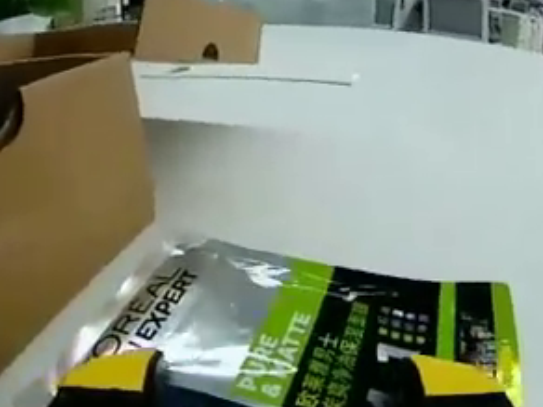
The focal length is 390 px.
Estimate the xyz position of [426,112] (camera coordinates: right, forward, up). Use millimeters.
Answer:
(148, 345, 86)

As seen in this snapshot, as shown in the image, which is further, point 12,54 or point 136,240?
point 12,54

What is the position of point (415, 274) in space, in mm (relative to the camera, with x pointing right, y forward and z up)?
(63, 162, -32)

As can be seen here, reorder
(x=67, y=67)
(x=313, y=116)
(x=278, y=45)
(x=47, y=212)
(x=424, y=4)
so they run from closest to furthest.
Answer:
(x=47, y=212) < (x=67, y=67) < (x=313, y=116) < (x=278, y=45) < (x=424, y=4)

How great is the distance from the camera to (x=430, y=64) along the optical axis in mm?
543

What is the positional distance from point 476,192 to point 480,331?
0.115 meters

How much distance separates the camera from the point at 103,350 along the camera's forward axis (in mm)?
127

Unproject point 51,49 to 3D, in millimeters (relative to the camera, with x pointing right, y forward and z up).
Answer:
(-251, 368, 172)

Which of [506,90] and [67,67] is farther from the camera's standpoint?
[506,90]

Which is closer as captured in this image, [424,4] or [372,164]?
[372,164]

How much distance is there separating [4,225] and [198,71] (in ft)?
1.442

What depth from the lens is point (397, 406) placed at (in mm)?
102

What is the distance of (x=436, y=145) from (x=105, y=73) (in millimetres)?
235

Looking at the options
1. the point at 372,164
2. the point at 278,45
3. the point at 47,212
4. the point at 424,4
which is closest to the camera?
the point at 47,212

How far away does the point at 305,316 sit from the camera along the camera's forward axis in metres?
0.141

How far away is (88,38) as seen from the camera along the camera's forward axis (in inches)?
13.69

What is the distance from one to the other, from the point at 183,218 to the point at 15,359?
0.115 m

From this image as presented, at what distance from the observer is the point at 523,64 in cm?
60.7

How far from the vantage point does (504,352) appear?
0.118m

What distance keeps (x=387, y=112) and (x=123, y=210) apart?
25.6 cm

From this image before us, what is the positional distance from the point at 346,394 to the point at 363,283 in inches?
2.11

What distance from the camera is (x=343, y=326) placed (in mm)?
137

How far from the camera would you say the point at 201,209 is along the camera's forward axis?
213mm
